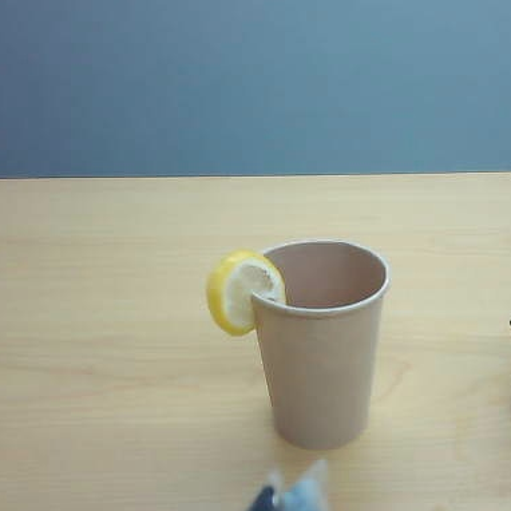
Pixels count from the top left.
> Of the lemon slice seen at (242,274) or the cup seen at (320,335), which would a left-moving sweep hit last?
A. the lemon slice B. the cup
A.
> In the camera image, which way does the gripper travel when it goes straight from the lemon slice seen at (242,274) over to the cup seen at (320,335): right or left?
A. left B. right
B.
